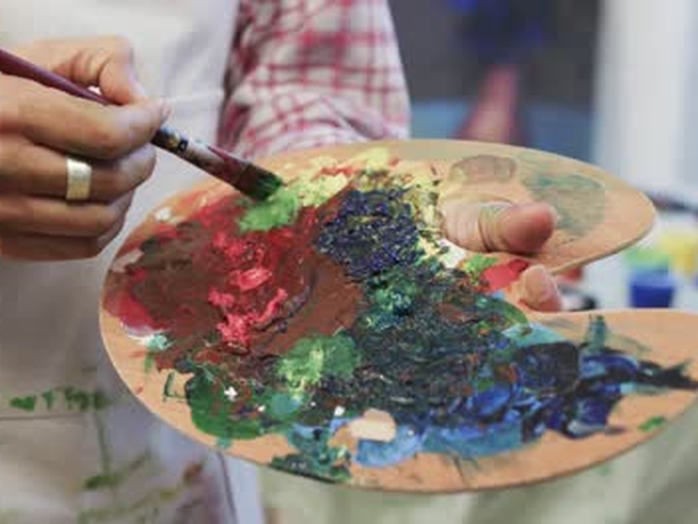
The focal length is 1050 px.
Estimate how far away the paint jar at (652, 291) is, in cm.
167.9
